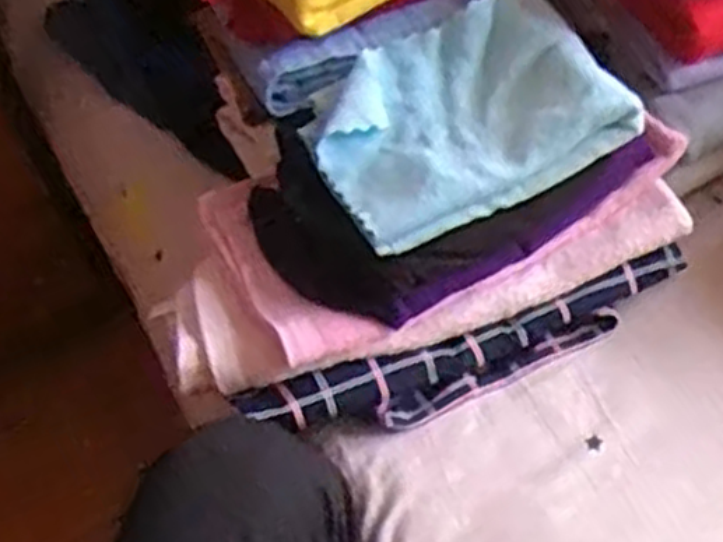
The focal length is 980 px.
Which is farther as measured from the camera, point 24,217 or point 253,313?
point 24,217

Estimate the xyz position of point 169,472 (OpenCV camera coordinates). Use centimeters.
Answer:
(-10.5, 11.2, 57.7)

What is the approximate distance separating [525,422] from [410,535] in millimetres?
104

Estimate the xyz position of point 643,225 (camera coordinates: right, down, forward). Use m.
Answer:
(0.197, -0.031, 0.665)

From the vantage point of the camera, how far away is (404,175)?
641 mm

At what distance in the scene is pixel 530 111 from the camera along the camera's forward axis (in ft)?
2.099

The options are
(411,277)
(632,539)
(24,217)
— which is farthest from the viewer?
(24,217)

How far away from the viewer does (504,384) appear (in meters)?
0.656

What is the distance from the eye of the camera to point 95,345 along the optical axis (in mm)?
1150

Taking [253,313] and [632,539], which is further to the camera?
[253,313]

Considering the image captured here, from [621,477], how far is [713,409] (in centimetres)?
7.8

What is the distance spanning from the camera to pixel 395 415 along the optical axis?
2.104 feet

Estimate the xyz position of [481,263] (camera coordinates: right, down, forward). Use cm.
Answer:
(8.1, -0.5, 65.2)

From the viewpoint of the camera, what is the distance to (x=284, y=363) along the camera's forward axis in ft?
2.066

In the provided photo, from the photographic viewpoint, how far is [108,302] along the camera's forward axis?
112.5cm

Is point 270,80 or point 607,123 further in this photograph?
point 270,80

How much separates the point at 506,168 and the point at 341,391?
0.177m

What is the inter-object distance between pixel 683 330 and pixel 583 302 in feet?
0.233

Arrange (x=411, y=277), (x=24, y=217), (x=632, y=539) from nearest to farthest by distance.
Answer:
(x=632, y=539) < (x=411, y=277) < (x=24, y=217)

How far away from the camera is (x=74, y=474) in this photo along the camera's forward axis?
121.6 centimetres

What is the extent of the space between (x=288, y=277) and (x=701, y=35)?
332mm

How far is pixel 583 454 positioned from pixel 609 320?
106mm

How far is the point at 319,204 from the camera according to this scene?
654 millimetres
